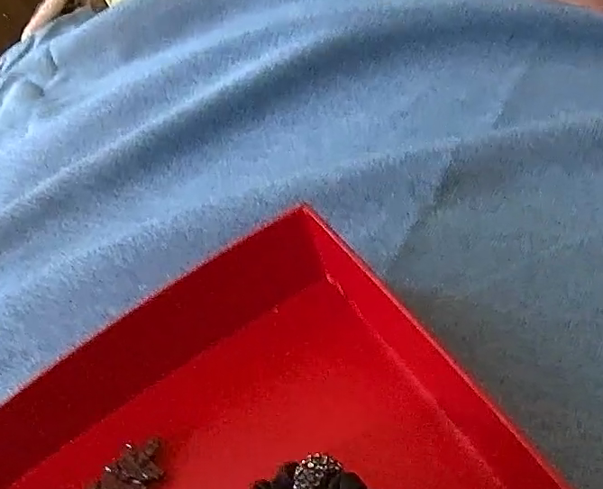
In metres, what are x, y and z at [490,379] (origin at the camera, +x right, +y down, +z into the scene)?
(0.058, 0.040, 0.158)

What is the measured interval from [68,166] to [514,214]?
233 millimetres

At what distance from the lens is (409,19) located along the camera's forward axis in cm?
28.2

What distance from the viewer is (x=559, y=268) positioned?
179 mm

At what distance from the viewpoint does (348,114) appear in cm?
26.2

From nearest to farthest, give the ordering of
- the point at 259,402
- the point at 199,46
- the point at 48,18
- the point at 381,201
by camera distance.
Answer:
the point at 259,402
the point at 381,201
the point at 199,46
the point at 48,18

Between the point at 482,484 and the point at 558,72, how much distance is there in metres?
0.22

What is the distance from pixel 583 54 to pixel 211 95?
0.20 m

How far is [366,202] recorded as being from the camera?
220 millimetres

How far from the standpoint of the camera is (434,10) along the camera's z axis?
28.3cm

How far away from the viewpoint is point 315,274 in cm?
19.6

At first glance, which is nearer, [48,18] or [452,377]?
[452,377]

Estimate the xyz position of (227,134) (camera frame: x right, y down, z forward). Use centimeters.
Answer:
(-3.7, -5.6, 27.6)

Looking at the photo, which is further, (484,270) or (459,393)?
(484,270)

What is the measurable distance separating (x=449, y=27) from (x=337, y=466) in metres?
0.24

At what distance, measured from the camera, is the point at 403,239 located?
20.7 cm

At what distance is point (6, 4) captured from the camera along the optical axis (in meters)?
0.78

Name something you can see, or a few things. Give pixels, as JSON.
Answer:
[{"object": "sparkly bead", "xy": [314, 478]}]
